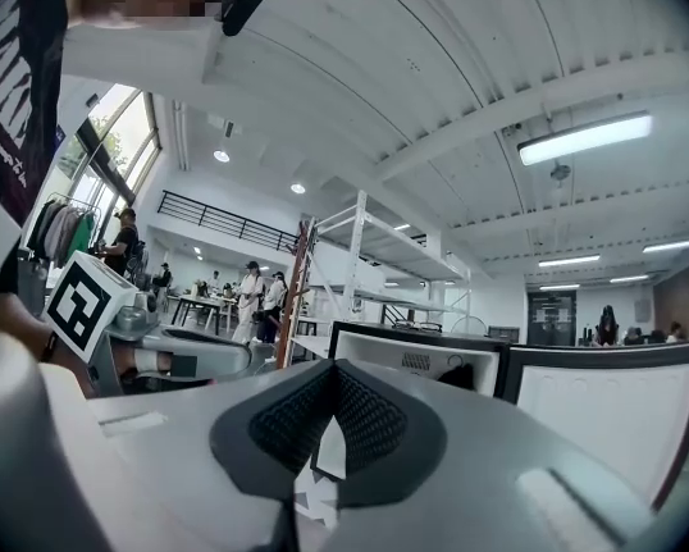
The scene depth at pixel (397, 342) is 0.4 meters.
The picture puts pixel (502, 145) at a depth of 1.3 meters.
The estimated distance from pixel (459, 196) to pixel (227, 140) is 5.4 meters.
